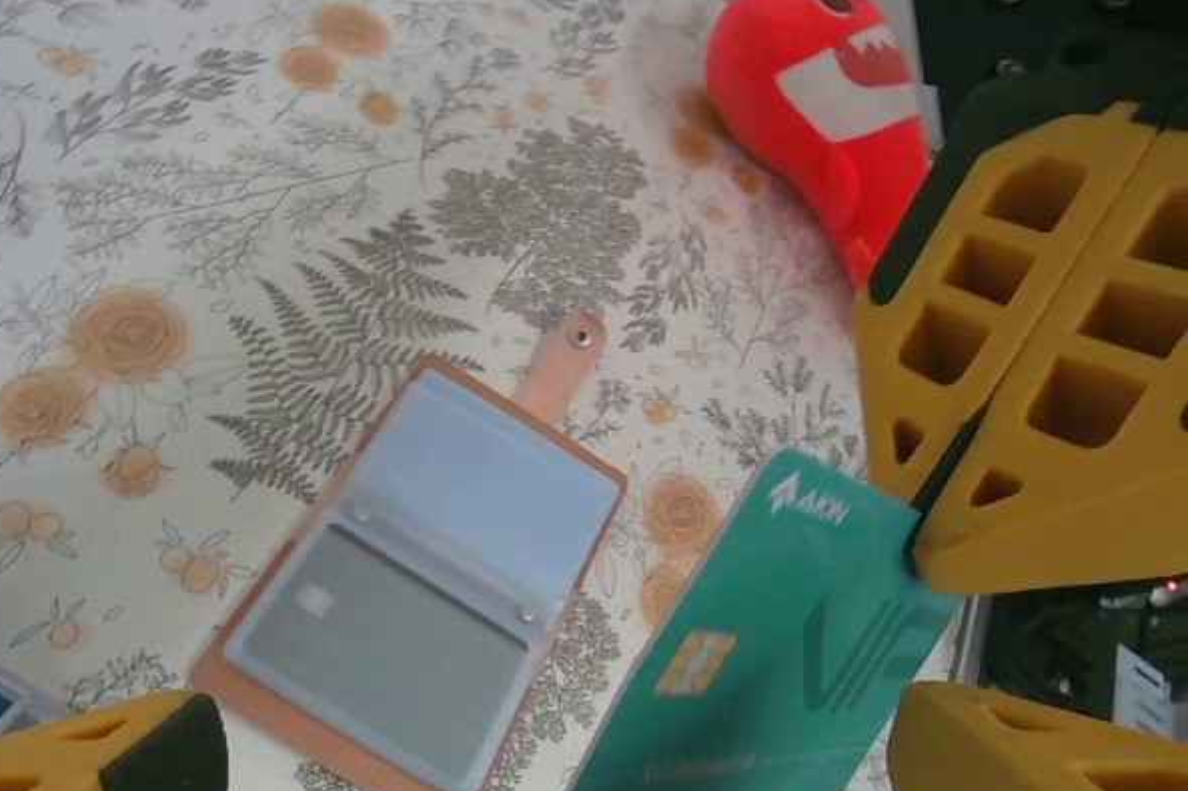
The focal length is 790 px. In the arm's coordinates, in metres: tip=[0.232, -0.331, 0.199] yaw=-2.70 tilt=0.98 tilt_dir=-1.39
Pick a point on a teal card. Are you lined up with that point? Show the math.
Teal card: pixel (760, 683)
Where the gripper would land if lowered straight down: (554, 726)
Error right in the picture ≈ 0.027 m
Error up in the picture ≈ 0.005 m
Picture right, in the arm's axes = (cos(yaw), sin(yaw)) = (cos(-2.70), sin(-2.70)) = (-0.904, -0.427)
Picture up, in the arm's axes = (-sin(yaw), cos(yaw)) = (0.427, -0.904)
Move = error right × picture right + error up × picture up = 0.027 × (-0.904, -0.427) + 0.005 × (0.427, -0.904) = (-0.022, -0.016) m
New position = tip + move = (0.232, -0.331) + (-0.022, -0.016) = (0.210, -0.347) m
Length of the move = √((-0.022)² + (-0.016)²) = 0.027 m
Lined up (within 0.02 m)? 0.027 ≥ 0.02, so no
